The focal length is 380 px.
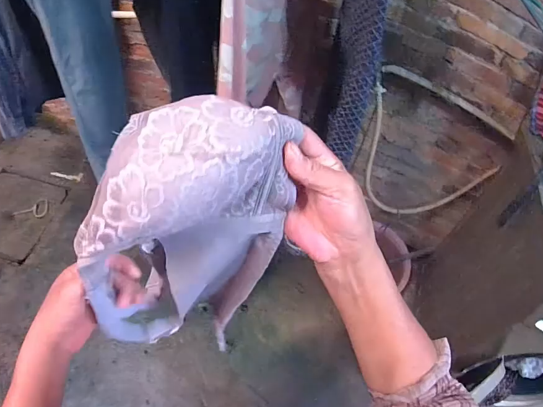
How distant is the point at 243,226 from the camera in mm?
334

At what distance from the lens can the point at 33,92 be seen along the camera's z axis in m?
0.94

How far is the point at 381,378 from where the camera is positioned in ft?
1.16

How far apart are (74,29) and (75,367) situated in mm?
1244

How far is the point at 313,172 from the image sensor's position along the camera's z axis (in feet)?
0.99

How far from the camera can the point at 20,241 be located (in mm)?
1575

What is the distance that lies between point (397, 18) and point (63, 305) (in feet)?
3.56

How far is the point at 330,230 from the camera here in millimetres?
326

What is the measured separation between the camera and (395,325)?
348 mm

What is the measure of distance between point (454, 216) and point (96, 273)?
1410 millimetres

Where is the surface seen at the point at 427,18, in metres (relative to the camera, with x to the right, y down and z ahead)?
(0.491, -0.527, 0.954)

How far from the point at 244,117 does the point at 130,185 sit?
0.315ft

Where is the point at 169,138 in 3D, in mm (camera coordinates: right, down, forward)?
(-70, -46, 259)

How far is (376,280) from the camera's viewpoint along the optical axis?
1.122ft

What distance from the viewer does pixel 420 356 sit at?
354 mm

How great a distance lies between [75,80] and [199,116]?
2.390ft

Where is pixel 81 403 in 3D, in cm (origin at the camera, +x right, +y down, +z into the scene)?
(-71.5, 80.3, 122.2)
